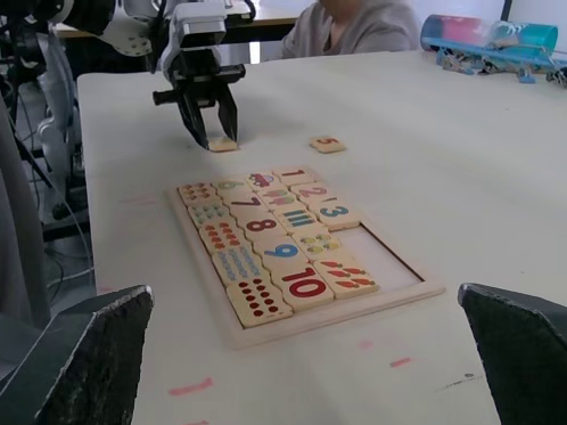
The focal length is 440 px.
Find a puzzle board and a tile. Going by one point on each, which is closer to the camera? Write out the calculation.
Puzzle board: pixel (293, 261), depth ≈ 28.0 cm
Tile: pixel (257, 302), depth ≈ 24.7 cm
Compare the depths: 24.7 < 28.0
Closer: tile
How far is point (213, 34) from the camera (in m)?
0.436
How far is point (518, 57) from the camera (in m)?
0.712
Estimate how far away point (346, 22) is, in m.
1.059
